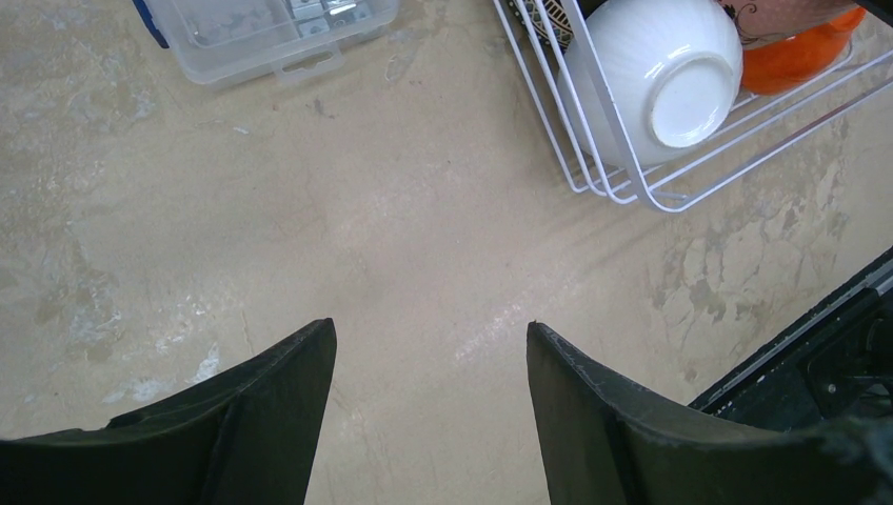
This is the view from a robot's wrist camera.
<question>Sweeping your eyes across from the left edge, would the dish rack at pixel (640, 184) be seen before or after the midpoint?</question>
<answer>After.</answer>
<question>Does hugging the left side of the frame give less or more clearance from the white bowl at pixel (665, 41) than hugging the right side?</question>
<answer>More.</answer>
<question>Would the white bowl at pixel (665, 41) be cut away before the middle if you cropped the photo bit by bit from its right side?</question>
<answer>Yes.</answer>
